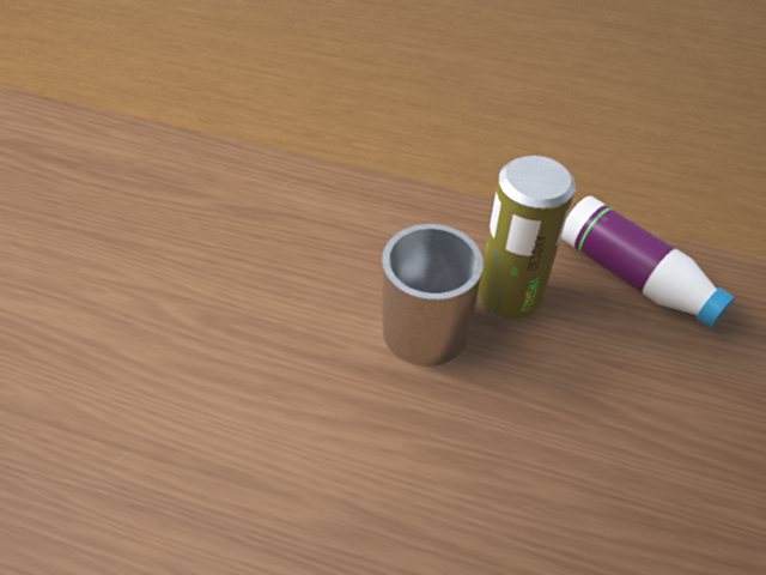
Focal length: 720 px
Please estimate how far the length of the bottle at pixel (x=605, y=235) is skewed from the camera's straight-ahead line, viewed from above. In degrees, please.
44
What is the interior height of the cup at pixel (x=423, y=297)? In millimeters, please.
83
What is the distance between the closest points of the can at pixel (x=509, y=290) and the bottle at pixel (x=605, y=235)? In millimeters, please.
48
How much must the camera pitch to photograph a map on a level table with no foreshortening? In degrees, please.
40
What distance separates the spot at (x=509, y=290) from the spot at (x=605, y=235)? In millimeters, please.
106
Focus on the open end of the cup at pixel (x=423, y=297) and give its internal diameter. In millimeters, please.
62
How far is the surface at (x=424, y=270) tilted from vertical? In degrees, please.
1
